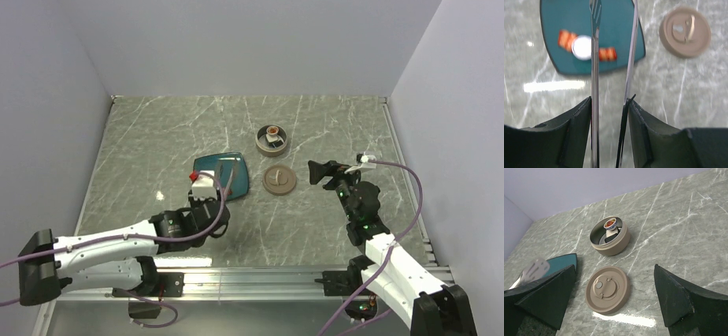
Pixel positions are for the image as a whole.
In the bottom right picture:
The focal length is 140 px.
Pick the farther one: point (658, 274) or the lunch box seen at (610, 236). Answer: The lunch box seen at (610, 236) is further.
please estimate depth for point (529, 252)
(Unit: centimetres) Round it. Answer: Looks like 64 cm.
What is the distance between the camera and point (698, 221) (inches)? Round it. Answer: It's about 13 in away.
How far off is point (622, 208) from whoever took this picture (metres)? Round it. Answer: Maybe 0.52 m.
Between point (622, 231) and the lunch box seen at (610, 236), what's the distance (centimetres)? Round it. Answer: Estimated: 4 cm.
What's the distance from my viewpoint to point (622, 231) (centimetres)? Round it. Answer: Point (622, 231) sits about 36 cm away.
